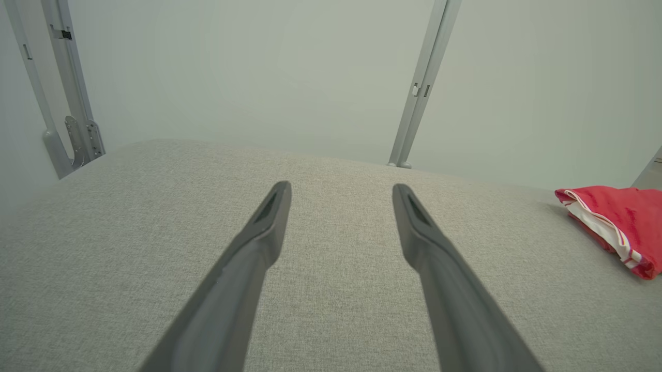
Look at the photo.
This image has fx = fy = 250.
In this photo, of point (378, 88) and point (173, 287), the one closer to the camera is point (173, 287).
Point (571, 92) appears at a camera distance of 73.3 centimetres.
The straight-line distance between point (378, 88) and point (173, 287) is 67.2 centimetres.
Point (540, 55) has a depth from the camera of 68.4 centimetres.
